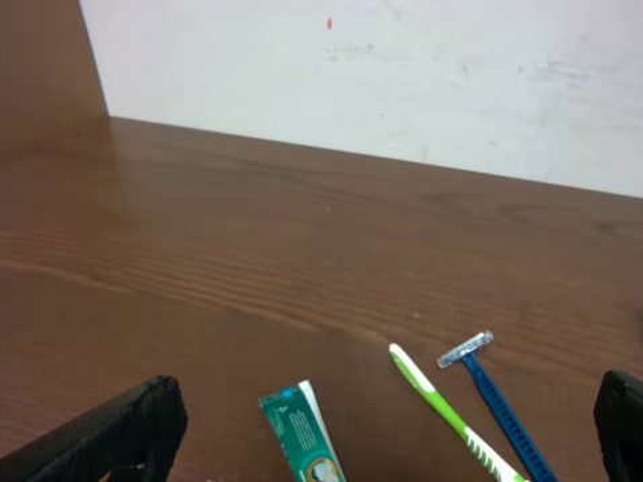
Counting only the direction the gripper points, the green toothbrush is ahead of the jaw tips by 94 millimeters.
With respect to the gripper tips, the lateral displacement of the green toothbrush is 65 millimeters to the right.
In the gripper's forward direction, the gap from the tips to the green toothpaste tube measures 121 millimeters.
In the gripper's frame, the green toothpaste tube sits relative to its pointing line, up or down, at 135 millimeters down.
For alignment with the green toothpaste tube, the direction of travel is left.
